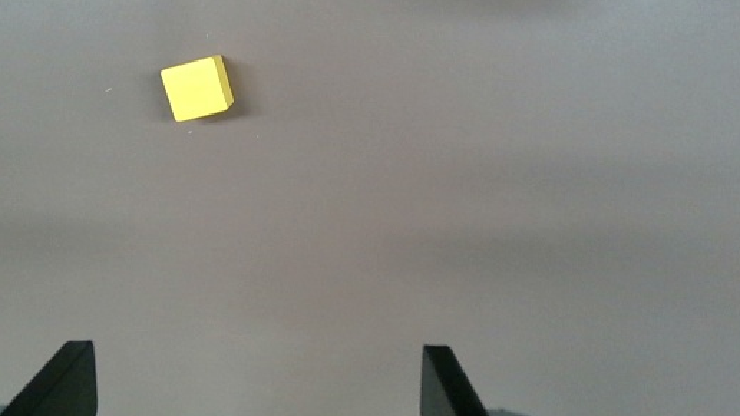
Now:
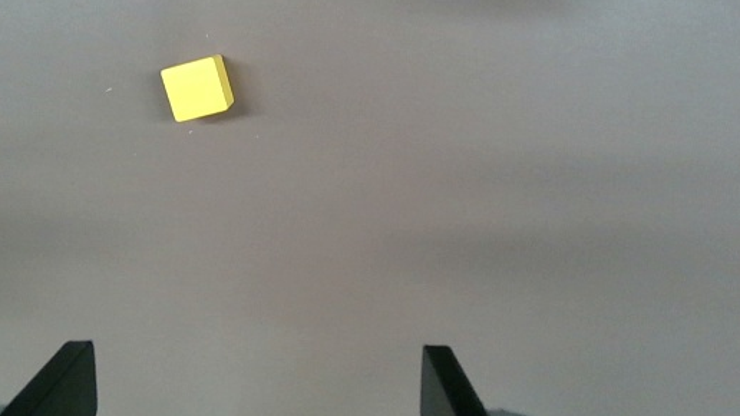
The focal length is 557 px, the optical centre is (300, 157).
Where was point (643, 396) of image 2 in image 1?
[642, 396]
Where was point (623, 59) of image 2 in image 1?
[622, 59]
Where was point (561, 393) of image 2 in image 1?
[561, 393]
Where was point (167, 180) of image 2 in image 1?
[167, 180]
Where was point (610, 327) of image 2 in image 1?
[609, 327]
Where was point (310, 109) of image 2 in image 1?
[310, 109]
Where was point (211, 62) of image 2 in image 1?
[211, 62]
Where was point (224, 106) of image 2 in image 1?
[224, 107]
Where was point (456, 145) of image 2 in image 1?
[456, 145]
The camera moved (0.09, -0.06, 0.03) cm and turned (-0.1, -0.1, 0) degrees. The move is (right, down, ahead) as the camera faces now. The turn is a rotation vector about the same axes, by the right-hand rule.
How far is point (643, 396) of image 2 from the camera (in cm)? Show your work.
In image 1: (642, 396)
Lens distortion: small
With the camera's turn undone = (642, 396) rotated by (0.1, 0.1, 0) degrees = (643, 395)
Shift in y = 395 - 396 = -1 px, too small to triangulate
Depth ≈ 60.6 cm
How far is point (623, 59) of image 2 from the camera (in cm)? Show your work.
In image 1: (622, 59)
Lens distortion: small
With the camera's turn undone = (622, 59) rotated by (0.1, 0.1, 0) degrees = (623, 58)
Shift in y = 58 - 59 = -1 px, too small to triangulate
Depth ≈ 52.8 cm
